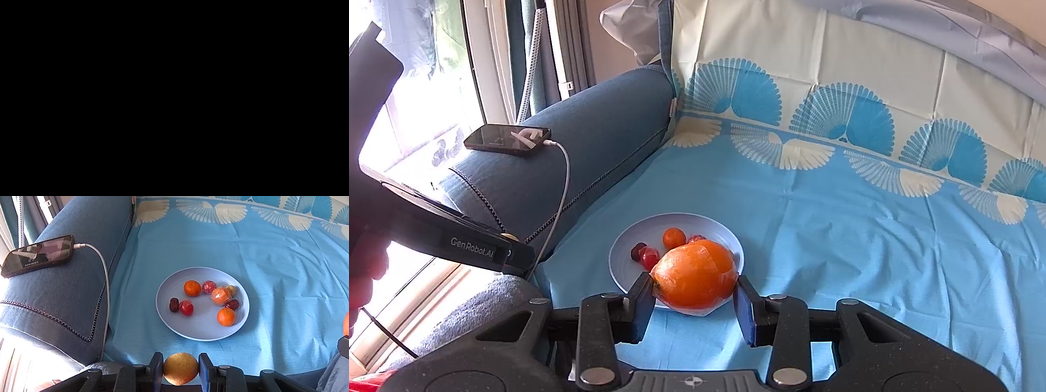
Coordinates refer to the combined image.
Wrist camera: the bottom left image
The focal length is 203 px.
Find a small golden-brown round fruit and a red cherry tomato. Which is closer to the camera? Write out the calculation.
Small golden-brown round fruit: at (180, 369), depth ≈ 13.1 cm
Red cherry tomato: at (187, 307), depth ≈ 40.9 cm
Depths: 13.1 < 40.9
Answer: small golden-brown round fruit
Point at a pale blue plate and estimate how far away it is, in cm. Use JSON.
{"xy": [169, 314], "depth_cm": 41.7}
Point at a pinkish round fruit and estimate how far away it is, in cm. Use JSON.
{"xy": [209, 287], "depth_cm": 44.3}
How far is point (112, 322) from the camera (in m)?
0.392
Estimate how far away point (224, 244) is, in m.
0.577
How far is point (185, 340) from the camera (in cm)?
39.2
